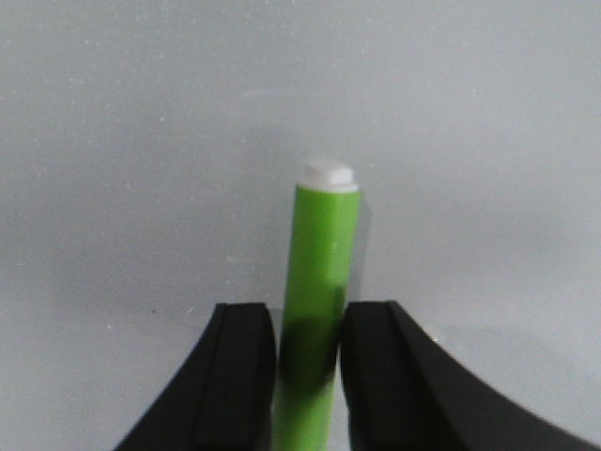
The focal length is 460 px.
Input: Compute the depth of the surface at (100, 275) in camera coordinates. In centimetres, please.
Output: Its depth is about 12.3 cm.
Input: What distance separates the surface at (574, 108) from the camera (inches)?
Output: About 4.3 in.
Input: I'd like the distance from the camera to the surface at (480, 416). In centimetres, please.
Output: I'd estimate 7.0 cm.
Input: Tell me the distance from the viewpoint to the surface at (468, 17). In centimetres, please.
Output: The surface at (468, 17) sits about 10.7 cm away.
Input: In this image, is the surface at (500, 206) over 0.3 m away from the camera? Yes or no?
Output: No
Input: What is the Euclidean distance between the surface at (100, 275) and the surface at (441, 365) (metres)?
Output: 0.088 m or so.
